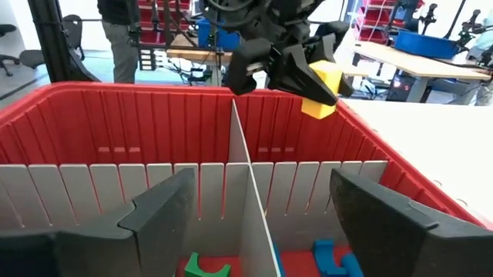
Operator: In a horizontally flipped copy of this photo, which side of the green block at (192,264) would the yellow block at (319,111) be on: left or right?
a. left b. right
Robot: a
Operator: Which is safer from a crop that removes the bottom part of the photo, the green block at (192,264) or the yellow block at (319,111)?
a. the green block b. the yellow block
Robot: b
Operator: The yellow block at (319,111) is not as close as the green block at (192,264) to which side edge of the photo, left or right?
a. right b. left
Robot: b
